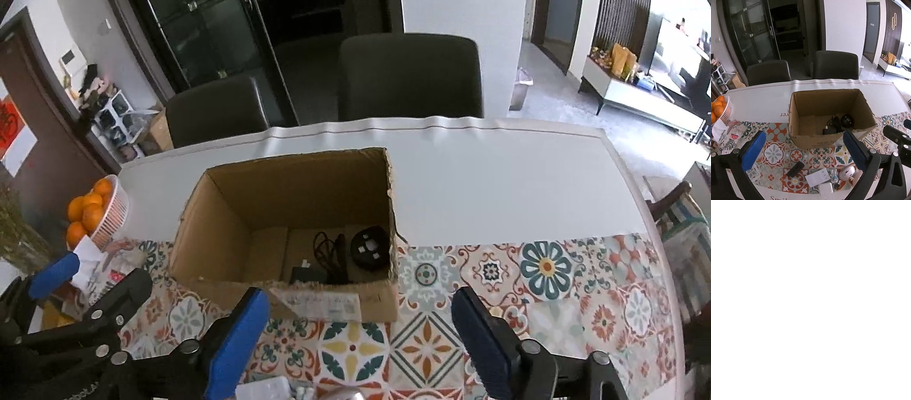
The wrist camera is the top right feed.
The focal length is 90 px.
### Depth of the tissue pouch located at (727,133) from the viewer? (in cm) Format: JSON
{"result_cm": 28}

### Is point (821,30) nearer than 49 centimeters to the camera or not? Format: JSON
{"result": false}

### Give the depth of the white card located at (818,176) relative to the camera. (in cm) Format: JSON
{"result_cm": 24}

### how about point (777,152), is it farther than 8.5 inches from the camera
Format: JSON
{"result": true}

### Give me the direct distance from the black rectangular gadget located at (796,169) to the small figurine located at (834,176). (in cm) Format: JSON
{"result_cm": 13}

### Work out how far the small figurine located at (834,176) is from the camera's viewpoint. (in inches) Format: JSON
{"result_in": 9}

